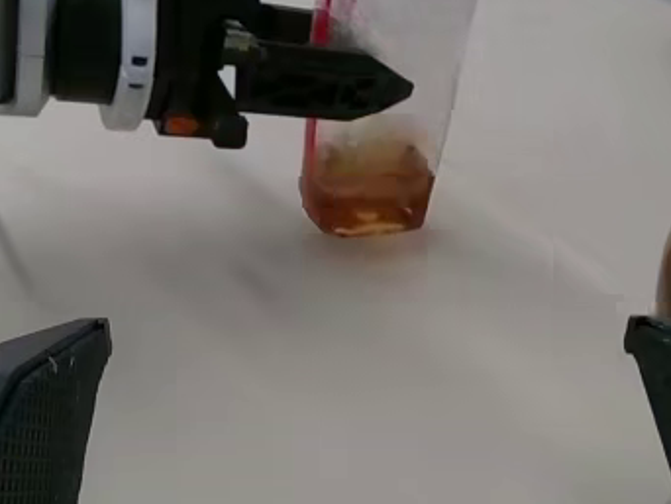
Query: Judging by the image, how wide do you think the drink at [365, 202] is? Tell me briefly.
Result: 6.1 cm or so.
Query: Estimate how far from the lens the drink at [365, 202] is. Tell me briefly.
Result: The depth is 35.8 cm.
